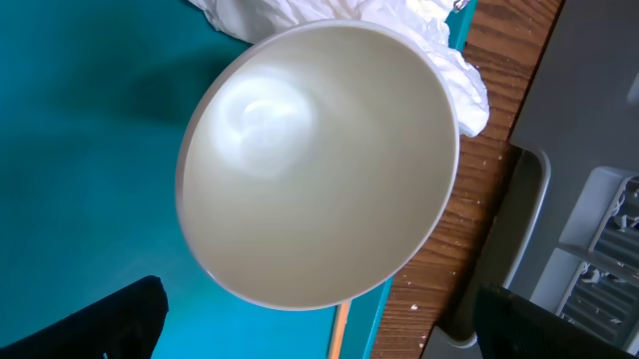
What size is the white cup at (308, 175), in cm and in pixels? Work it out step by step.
Real size: about 7.3 cm
Endpoints: (223, 287), (407, 46)
Apparent size = sqrt((407 - 223)^2 + (287 - 46)^2) = 303 px
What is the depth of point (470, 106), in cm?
12.2
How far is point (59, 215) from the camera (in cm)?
13.6
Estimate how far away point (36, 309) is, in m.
0.14
